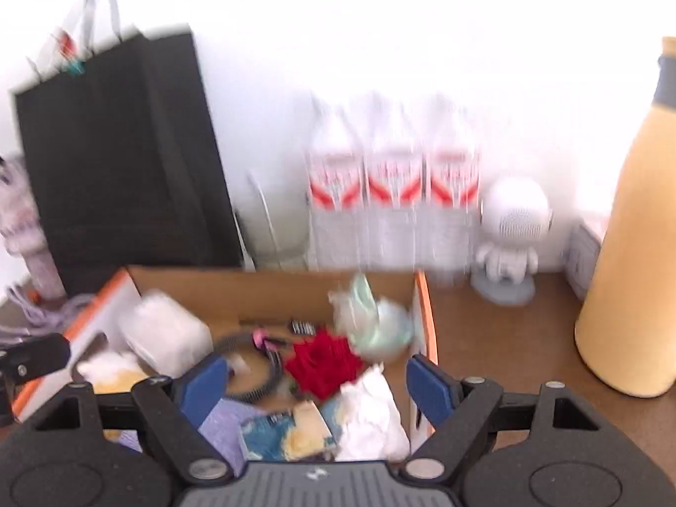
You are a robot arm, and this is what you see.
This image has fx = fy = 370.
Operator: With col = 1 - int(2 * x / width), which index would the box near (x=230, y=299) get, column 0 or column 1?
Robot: Column 1.
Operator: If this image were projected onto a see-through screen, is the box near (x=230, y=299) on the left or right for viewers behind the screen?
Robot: Right.
